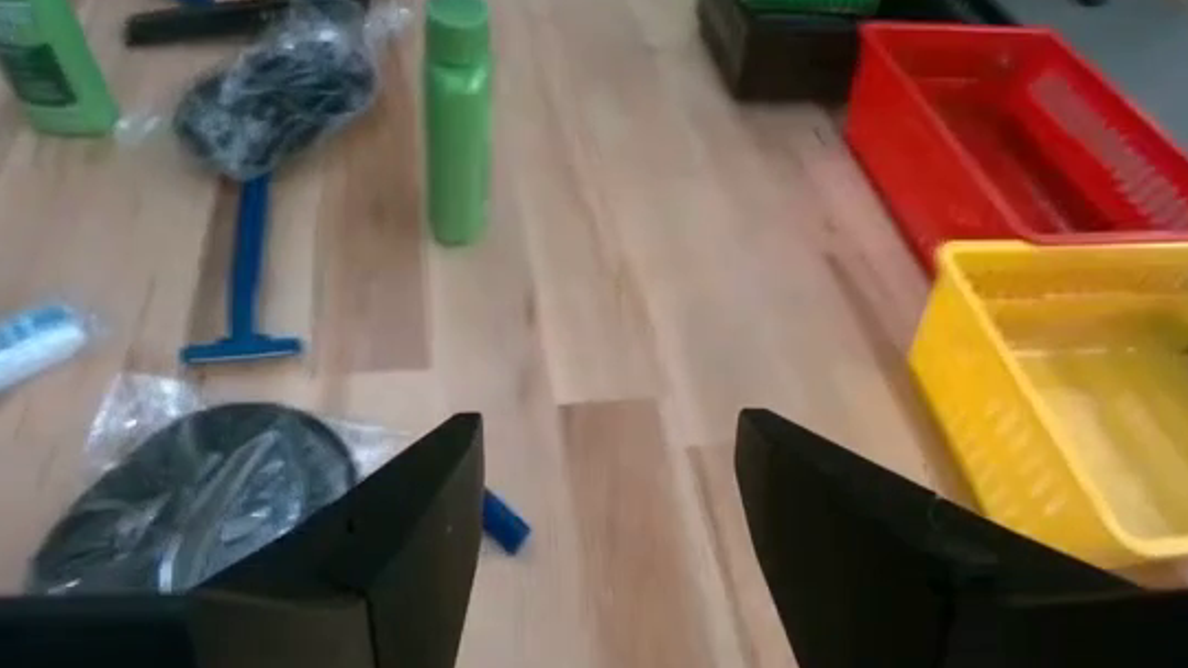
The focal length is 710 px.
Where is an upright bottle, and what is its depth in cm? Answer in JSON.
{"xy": [457, 117], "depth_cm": 25.4}
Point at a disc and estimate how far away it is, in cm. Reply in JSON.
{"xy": [198, 502], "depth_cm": 20.5}
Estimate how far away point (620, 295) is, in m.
0.295
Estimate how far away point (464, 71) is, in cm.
24.4
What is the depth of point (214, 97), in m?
0.306
